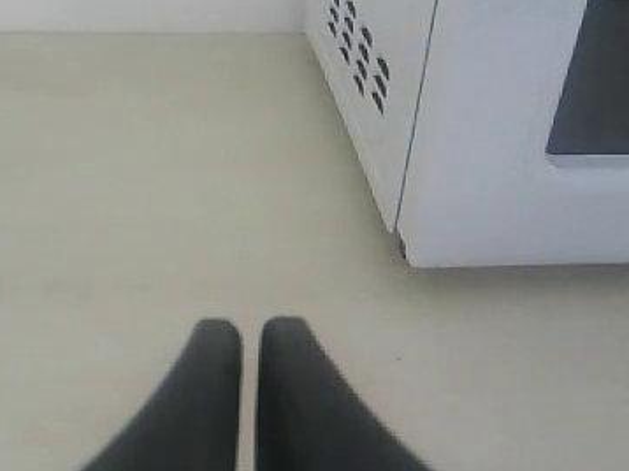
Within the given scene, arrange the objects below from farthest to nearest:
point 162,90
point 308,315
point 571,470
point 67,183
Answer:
1. point 162,90
2. point 67,183
3. point 308,315
4. point 571,470

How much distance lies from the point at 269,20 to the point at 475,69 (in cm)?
31.7

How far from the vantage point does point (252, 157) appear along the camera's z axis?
20.13 inches

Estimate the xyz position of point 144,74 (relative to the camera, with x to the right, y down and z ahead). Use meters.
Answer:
(-0.117, -0.111, 0.587)

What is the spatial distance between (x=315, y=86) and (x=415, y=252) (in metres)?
0.219

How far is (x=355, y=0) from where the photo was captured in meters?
0.487

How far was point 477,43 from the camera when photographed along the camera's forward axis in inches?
13.91

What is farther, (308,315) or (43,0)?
(43,0)

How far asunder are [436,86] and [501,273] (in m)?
0.118

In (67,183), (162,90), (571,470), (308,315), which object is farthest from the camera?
(162,90)

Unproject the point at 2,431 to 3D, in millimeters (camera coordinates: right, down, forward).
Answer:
(-120, 75, 334)

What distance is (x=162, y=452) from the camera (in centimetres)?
8.0

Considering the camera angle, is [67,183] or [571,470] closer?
[571,470]

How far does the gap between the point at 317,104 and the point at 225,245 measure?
16.8cm

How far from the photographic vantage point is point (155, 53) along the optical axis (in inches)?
24.18

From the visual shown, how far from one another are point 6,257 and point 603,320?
287 millimetres

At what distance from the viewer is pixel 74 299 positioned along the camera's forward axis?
1.304ft

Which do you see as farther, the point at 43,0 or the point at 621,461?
the point at 43,0

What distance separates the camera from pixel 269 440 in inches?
3.95

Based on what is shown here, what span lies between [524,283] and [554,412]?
0.273 ft

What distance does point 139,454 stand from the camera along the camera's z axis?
0.080 metres

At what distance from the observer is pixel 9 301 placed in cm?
39.2

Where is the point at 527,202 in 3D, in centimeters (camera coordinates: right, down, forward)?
(9.8, -1.5, 40.5)
